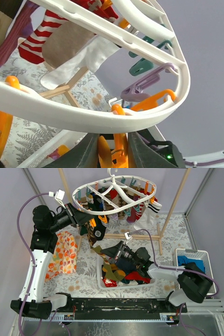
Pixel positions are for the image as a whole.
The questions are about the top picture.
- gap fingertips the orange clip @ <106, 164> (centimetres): 3
